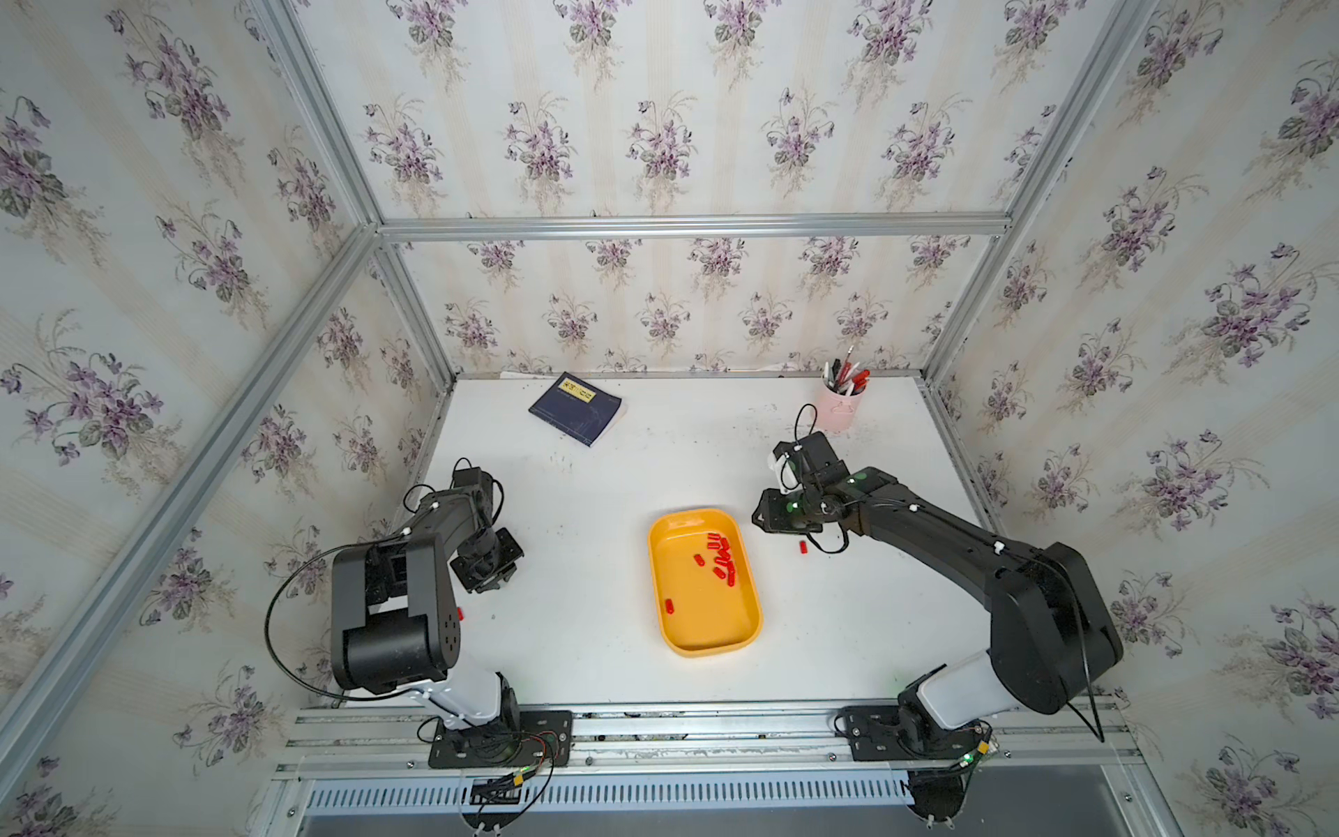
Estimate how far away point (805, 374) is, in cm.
127.0
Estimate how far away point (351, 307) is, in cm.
90.3
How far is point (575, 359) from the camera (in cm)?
123.8
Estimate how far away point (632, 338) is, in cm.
119.3
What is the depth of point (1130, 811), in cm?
70.3
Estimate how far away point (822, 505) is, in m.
0.660
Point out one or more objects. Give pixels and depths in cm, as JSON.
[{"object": "red pens in cup", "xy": [844, 376], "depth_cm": 108.6}, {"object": "dark blue notebook", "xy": [587, 412], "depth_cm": 114.3}, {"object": "aluminium front rail frame", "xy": [337, 758], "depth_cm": 73.6}]
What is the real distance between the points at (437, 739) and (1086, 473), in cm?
111.0
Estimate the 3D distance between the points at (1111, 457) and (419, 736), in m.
1.138
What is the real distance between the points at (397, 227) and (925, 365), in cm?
119.7
